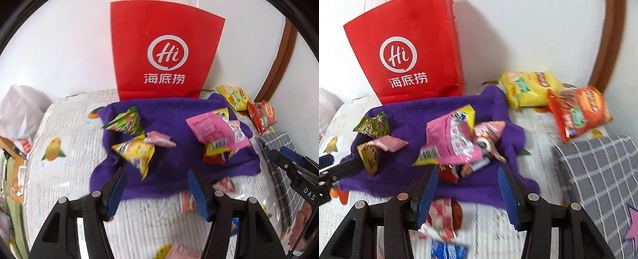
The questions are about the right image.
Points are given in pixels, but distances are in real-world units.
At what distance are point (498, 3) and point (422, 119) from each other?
1.110 ft

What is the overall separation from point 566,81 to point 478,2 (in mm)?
379

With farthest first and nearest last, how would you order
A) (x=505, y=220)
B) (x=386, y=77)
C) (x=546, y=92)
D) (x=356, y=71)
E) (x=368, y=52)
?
(x=356, y=71), (x=546, y=92), (x=386, y=77), (x=368, y=52), (x=505, y=220)

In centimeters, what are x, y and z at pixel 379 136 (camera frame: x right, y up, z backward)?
(-22.0, -1.5, -28.0)

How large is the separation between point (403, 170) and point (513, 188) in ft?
0.751

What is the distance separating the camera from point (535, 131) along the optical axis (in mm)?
303

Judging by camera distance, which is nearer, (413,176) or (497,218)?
(497,218)

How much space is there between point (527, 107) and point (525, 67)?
0.143 metres

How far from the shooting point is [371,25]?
17.5 cm

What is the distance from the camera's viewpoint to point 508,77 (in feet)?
1.140

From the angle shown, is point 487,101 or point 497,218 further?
point 487,101

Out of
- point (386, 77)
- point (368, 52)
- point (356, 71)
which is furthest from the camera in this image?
point (356, 71)

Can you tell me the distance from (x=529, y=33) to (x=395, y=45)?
330 mm

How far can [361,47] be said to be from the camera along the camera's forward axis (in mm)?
205

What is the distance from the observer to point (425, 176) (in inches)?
3.71

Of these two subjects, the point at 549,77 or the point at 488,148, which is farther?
the point at 549,77

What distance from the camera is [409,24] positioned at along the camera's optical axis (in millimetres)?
193

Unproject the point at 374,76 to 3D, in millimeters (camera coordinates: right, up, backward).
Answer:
(-237, 124, -269)

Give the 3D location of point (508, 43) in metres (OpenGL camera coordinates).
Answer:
(0.082, 0.230, -0.350)

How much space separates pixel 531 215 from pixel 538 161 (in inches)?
8.27

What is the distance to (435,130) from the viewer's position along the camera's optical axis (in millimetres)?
248

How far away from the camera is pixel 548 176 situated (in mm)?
237

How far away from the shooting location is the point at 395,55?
0.780 ft
